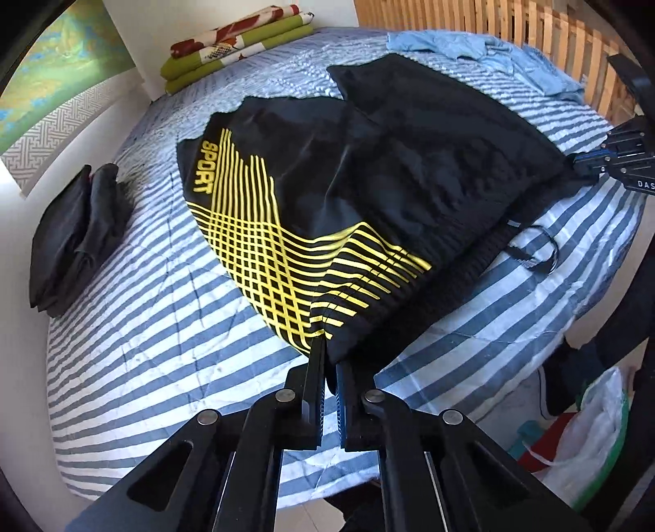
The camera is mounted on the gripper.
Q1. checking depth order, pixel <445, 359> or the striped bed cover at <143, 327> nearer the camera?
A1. pixel <445, 359>

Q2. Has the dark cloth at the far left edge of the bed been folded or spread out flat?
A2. It looks loosely folded.

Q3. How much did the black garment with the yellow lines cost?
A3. Can't tell from the photo.

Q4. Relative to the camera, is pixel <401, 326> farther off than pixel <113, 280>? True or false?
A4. false

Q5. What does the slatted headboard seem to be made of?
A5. It seems to be made of wood.

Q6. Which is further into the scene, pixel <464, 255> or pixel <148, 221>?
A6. pixel <148, 221>

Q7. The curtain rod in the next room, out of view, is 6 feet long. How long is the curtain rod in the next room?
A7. 6 feet

